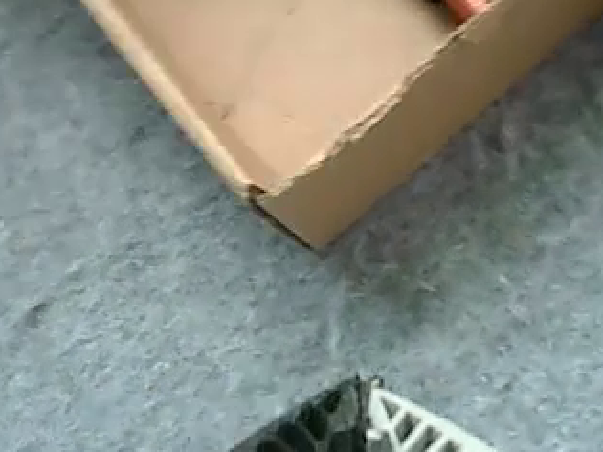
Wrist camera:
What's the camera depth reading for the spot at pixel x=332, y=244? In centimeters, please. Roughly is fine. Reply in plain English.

24 cm from the camera.

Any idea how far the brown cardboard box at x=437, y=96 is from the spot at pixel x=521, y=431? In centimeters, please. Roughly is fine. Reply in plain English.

Best guess: 8 cm.

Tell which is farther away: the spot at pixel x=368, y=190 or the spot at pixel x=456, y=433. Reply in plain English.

The farther one is the spot at pixel x=368, y=190.

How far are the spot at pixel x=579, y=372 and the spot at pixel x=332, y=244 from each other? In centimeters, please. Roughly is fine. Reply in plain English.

Around 7 cm, point to point.

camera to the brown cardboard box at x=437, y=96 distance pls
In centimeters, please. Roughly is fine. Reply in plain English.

It's 20 cm away.

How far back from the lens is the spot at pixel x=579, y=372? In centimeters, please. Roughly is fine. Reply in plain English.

Depth: 21 cm.

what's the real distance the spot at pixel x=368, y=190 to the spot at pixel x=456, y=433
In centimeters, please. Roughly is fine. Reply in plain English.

Around 12 cm, point to point.

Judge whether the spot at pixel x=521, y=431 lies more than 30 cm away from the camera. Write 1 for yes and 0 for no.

0

